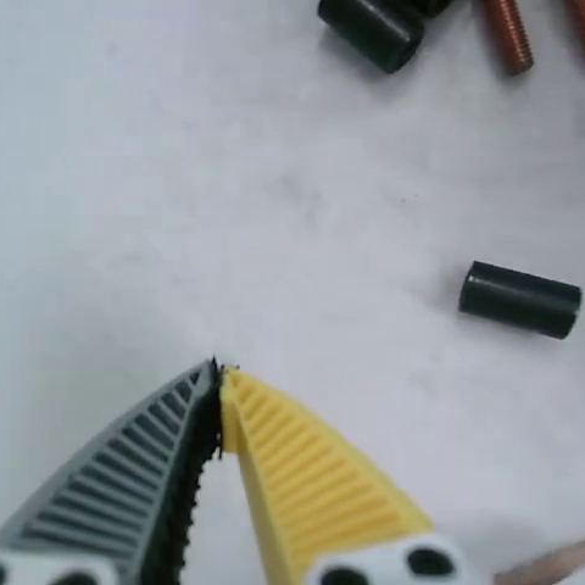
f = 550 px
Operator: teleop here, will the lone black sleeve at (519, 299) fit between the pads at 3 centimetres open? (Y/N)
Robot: Y
